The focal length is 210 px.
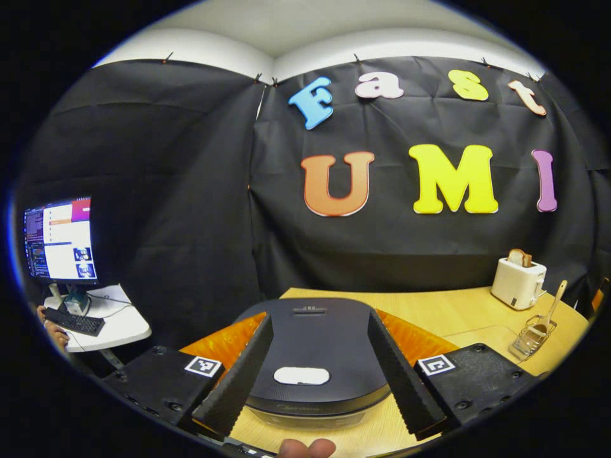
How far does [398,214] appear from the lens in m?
0.671

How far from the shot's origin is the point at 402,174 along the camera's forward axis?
659 mm

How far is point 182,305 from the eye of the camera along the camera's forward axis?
74.0 centimetres

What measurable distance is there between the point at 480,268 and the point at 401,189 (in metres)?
0.472

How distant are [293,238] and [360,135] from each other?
577 mm

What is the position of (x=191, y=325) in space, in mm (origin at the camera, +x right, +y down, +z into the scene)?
(-562, 514, 752)

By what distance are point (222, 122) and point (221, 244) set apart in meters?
0.694

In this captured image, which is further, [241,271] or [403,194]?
[241,271]

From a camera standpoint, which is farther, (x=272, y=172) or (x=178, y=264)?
(x=272, y=172)

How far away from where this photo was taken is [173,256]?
733 millimetres

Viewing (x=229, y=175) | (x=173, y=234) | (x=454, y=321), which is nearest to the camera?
(x=454, y=321)

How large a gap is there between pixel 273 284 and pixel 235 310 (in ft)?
0.923

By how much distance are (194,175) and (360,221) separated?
0.746 meters

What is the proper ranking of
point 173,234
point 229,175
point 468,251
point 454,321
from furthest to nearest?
point 229,175 → point 173,234 → point 468,251 → point 454,321

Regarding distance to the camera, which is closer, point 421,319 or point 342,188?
point 421,319

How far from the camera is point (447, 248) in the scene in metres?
0.589

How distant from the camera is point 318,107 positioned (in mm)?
843

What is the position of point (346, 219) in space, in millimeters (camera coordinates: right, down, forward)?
(157, -40, 762)

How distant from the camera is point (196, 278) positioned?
0.805m

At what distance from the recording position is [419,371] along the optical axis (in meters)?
0.057

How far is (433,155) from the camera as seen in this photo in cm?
57.5

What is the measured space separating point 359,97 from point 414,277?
926 mm

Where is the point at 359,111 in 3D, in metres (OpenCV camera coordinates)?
(0.229, -0.604, 0.737)
